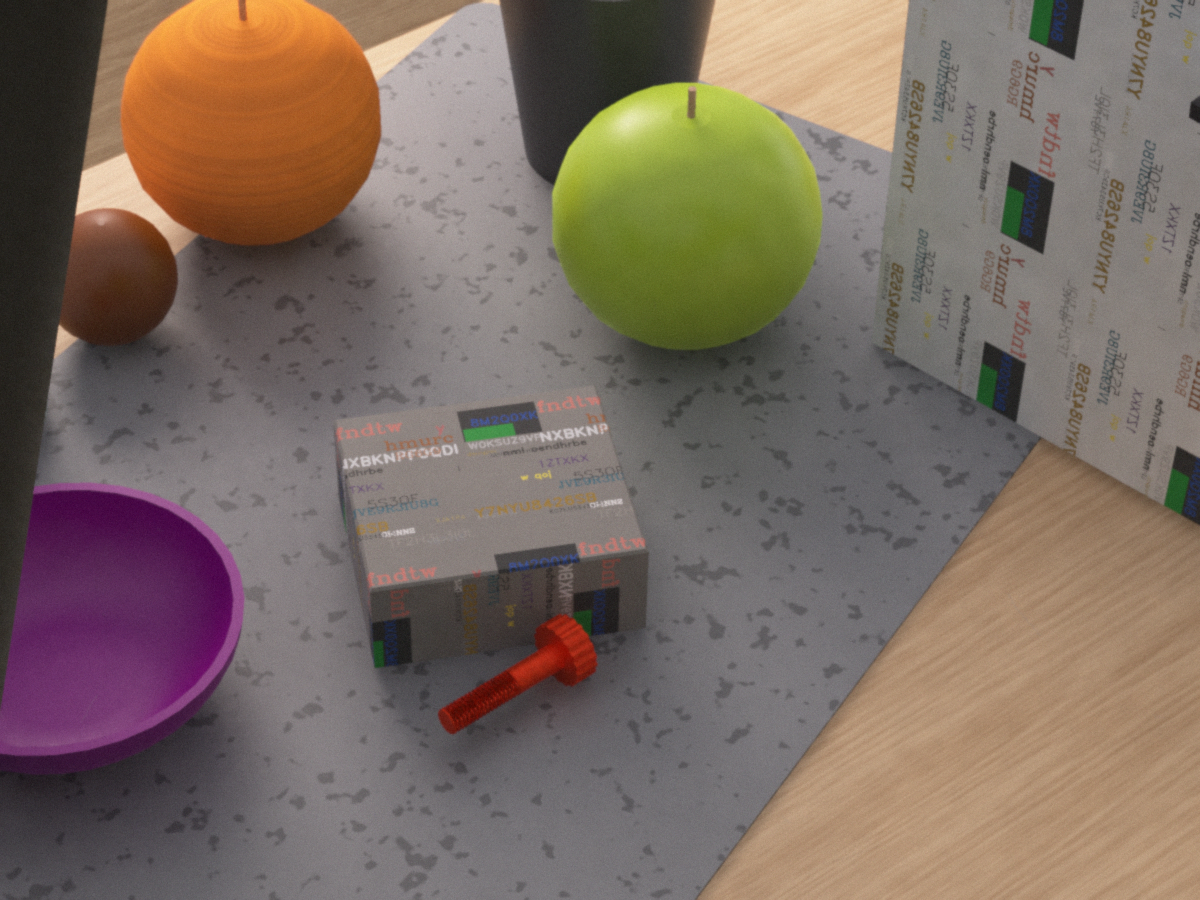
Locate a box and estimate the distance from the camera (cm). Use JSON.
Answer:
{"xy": [488, 524], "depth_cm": 78.2}

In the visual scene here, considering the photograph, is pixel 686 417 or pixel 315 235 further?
pixel 315 235

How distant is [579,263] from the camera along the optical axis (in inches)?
33.53

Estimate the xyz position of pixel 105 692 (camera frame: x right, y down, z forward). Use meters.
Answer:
(-0.136, 0.067, 0.773)

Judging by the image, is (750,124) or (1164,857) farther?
(750,124)

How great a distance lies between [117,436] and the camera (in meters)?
0.853

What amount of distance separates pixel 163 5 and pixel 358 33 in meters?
0.176

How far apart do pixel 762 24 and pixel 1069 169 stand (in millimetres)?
249

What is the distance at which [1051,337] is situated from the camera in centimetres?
83.1

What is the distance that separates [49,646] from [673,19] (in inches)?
11.02

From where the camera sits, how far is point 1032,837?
74.8 centimetres

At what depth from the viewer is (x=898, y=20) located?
3.346 ft

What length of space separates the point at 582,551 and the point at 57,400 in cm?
19.0

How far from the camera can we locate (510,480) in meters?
0.795

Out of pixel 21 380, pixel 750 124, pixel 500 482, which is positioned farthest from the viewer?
pixel 750 124

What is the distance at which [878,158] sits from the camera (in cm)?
95.8

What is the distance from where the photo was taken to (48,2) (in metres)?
0.367

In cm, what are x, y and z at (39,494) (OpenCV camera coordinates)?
(-15.8, 1.3, 79.3)
